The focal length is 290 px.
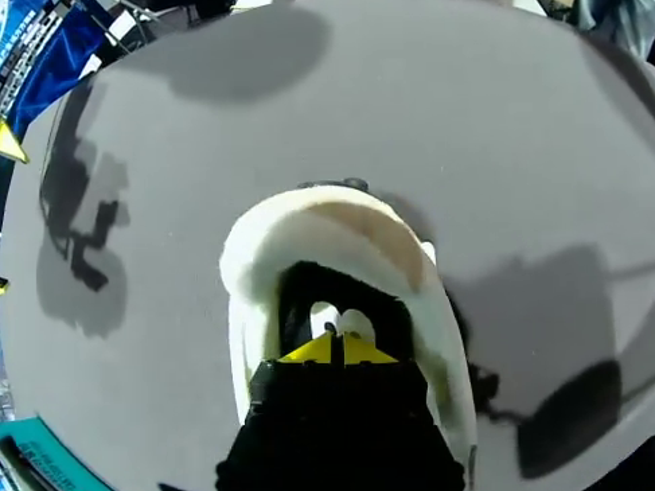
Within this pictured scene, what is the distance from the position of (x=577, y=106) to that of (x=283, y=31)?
0.28 meters

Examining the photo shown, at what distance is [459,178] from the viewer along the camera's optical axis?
0.17 metres

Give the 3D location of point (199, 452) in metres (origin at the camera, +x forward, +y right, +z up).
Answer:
(0.173, -0.110, -0.173)

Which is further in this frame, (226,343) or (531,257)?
(226,343)

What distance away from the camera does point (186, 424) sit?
17.8 centimetres

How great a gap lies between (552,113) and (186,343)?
33.5cm

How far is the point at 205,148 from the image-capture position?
204 mm

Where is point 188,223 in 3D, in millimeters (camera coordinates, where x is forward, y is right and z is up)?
(198, -105, 15)

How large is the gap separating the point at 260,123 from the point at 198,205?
7.7 centimetres

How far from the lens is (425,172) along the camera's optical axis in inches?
6.68

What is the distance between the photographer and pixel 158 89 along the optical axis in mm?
232

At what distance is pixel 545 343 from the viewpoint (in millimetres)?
139

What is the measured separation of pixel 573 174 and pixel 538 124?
0.154ft

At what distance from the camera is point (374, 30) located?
7.60 inches

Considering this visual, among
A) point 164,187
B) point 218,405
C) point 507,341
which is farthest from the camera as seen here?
point 164,187

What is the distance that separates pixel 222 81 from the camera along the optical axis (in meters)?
0.21

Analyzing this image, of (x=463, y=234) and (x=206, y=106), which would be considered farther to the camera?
(x=206, y=106)

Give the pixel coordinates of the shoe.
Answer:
(335, 225)
